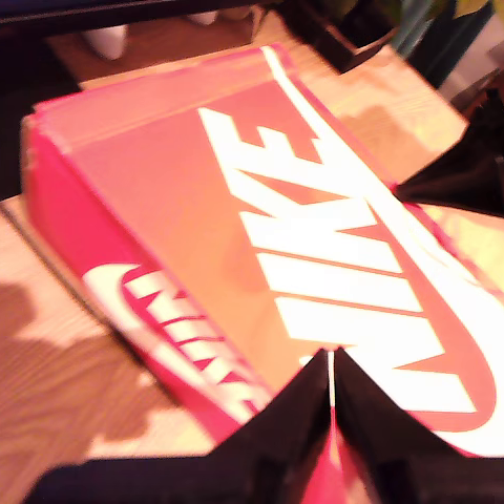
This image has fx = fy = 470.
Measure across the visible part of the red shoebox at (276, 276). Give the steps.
Actual size ≈ 22.1 cm
Edge pixels: (162, 380), (382, 182)
Size in the image = √((382 − 162)² + (380 − 182)²) = 296 px
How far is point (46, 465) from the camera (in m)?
0.291
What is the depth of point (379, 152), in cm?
57.5
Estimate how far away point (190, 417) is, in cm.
34.1
